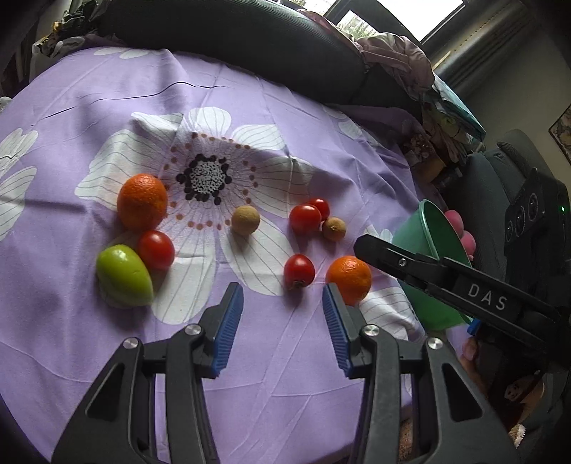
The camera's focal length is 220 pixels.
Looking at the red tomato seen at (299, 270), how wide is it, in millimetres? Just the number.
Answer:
27
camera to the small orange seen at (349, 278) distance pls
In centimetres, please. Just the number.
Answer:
18
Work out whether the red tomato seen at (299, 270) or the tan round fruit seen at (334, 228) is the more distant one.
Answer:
tan round fruit
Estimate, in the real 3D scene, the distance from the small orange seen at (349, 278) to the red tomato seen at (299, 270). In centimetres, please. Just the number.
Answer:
4
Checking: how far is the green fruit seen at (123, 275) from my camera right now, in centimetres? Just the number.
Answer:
10
